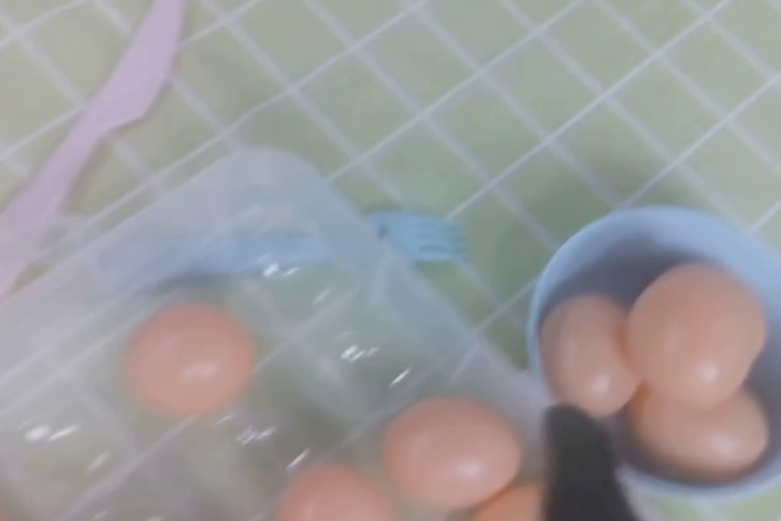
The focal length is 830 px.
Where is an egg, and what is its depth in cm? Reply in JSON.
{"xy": [451, 454], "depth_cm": 30.8}
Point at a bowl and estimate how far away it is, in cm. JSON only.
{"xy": [626, 248], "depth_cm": 35.4}
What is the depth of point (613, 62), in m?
0.43
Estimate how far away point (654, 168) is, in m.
0.41
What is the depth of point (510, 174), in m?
0.40
